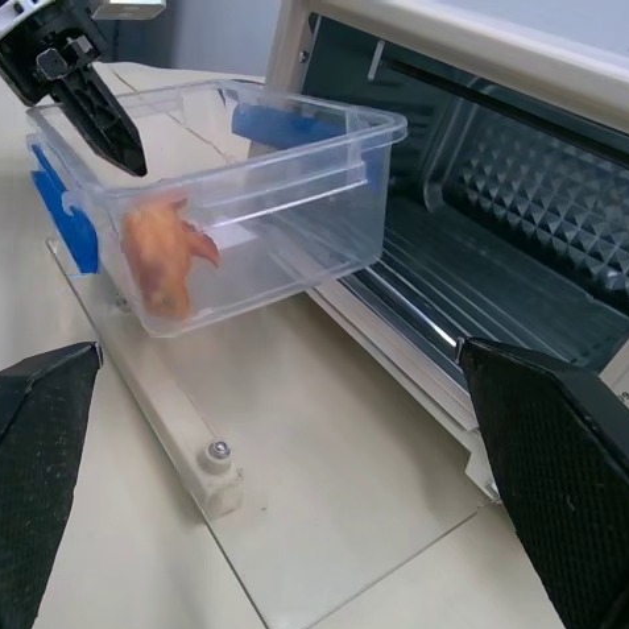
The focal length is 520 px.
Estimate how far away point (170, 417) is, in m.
0.245
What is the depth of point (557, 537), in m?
0.070
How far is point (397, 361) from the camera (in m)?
0.276
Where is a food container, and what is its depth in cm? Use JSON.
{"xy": [259, 203], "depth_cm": 20.8}
